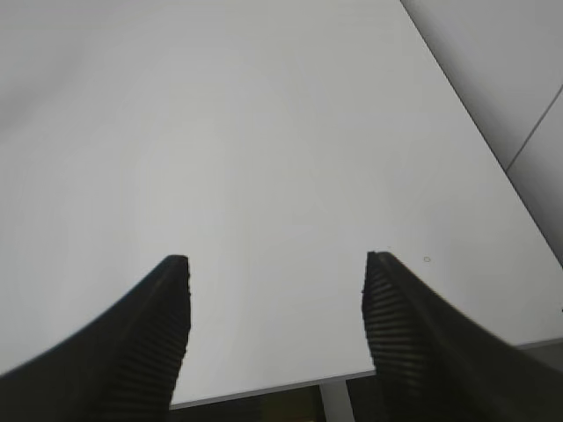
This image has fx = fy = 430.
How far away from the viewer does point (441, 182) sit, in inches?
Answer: Its depth is about 18.1in.
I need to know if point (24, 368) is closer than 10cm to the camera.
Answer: Yes
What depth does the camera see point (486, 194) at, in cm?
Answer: Point (486, 194) sits about 44.8cm away.
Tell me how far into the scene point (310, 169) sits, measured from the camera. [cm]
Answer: Close to 47.0cm.
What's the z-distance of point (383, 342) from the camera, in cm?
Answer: Approximately 10.4cm.
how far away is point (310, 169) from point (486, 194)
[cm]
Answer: Just about 18.3cm.
